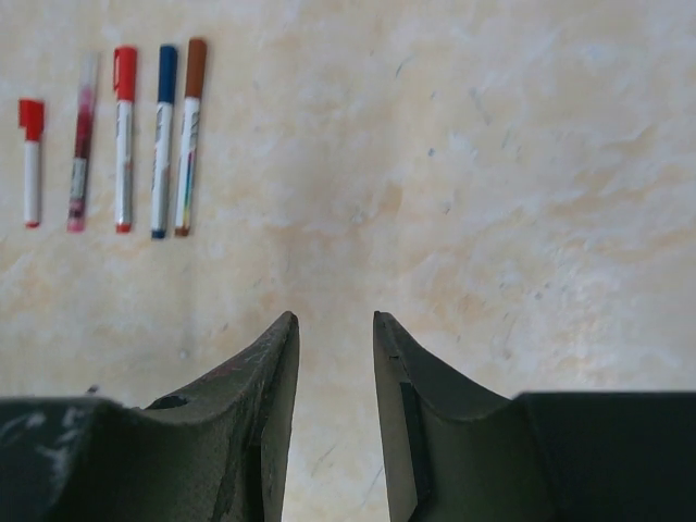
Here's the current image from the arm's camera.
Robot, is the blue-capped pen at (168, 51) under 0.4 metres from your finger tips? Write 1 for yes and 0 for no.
1

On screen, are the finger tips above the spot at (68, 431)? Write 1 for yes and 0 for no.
1

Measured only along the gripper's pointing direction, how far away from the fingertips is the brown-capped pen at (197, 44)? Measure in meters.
0.23

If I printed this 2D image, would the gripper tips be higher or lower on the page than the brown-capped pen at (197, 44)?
lower

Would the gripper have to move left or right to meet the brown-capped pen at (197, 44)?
left

